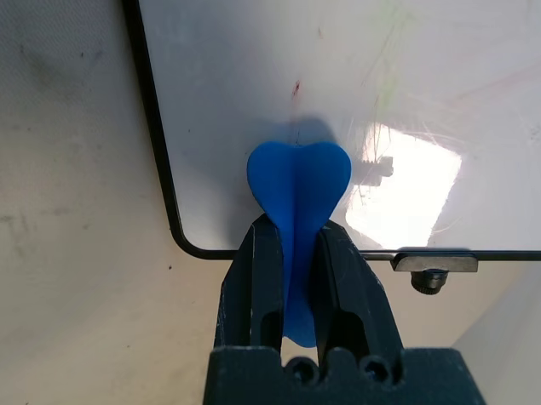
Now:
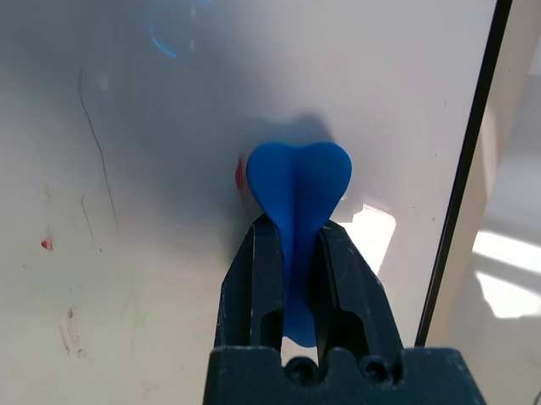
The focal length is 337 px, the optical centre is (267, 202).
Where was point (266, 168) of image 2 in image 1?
moved
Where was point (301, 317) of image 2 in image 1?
moved
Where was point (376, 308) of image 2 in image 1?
on the gripper
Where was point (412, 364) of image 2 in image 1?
on the gripper
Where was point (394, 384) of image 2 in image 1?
on the gripper
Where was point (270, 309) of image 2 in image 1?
on the gripper
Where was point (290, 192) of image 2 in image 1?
moved
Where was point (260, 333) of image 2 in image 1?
on the gripper
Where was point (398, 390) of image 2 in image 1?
on the gripper
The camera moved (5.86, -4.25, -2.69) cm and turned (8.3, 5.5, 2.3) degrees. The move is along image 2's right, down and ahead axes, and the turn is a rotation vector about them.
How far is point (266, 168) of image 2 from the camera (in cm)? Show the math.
In image 1: it moved, so can't triangulate
Depth ~ 10.9 cm
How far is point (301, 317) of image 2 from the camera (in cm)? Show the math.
In image 1: it moved, so can't triangulate
Depth ~ 11.0 cm
